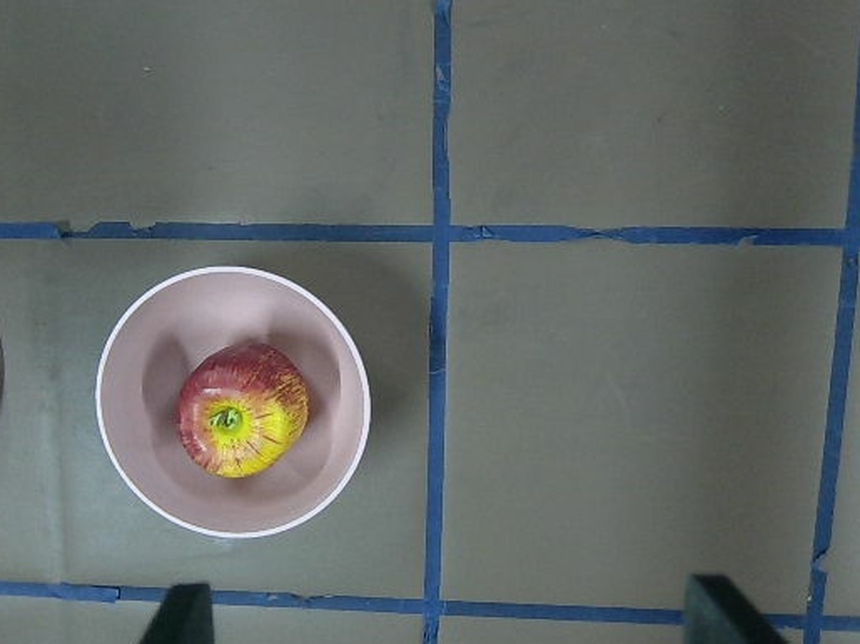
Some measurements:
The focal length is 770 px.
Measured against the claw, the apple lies left.
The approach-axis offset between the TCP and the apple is 250 mm.
